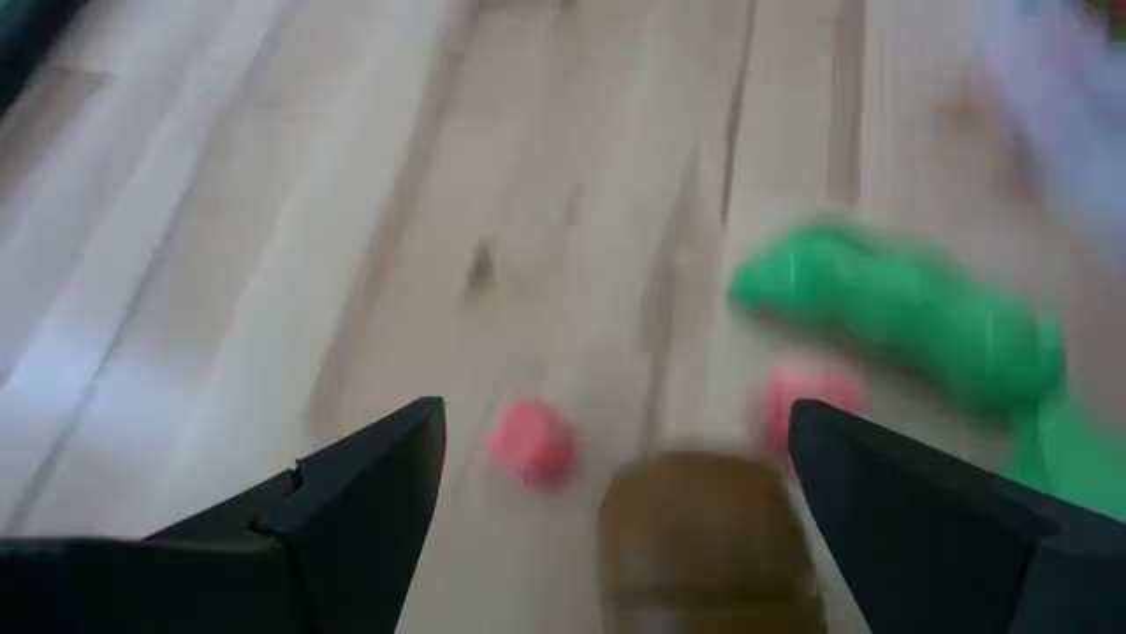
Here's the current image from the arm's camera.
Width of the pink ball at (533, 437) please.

3 cm

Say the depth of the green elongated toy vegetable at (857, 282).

18 cm

